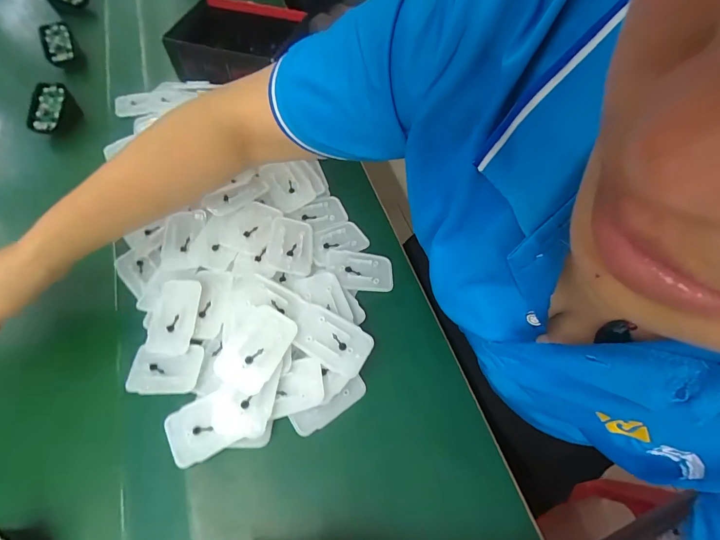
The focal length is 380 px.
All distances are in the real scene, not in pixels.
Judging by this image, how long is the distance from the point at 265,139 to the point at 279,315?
15.1 centimetres

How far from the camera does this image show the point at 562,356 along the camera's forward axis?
8.51 inches

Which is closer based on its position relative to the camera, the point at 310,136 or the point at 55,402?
the point at 310,136

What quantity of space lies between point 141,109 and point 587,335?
22.31 inches

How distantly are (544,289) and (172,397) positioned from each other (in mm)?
305

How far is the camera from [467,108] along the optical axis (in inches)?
8.24

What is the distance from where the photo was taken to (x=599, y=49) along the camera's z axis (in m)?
0.16

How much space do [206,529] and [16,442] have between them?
0.782 ft

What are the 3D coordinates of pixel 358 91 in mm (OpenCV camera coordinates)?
(-1, -116, 248)

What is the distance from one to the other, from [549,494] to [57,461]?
1.733 ft

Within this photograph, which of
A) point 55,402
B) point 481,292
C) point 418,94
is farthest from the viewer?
point 55,402

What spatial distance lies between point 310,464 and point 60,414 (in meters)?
0.26

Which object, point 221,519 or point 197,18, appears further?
point 197,18

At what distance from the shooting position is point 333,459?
31.0 cm

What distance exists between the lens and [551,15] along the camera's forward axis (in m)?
0.17

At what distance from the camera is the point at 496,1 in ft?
0.60

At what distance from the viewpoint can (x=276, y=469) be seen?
304 mm

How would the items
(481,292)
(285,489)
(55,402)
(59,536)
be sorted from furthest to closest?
(55,402) > (59,536) > (285,489) > (481,292)

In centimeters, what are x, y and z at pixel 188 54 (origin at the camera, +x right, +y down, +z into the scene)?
(-23.2, -29.2, 51.5)

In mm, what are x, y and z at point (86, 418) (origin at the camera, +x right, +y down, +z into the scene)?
(-267, 145, 371)

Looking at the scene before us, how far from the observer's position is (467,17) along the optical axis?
7.49 inches

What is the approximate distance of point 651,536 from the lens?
423 mm

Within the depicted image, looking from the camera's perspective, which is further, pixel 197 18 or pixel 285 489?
pixel 197 18
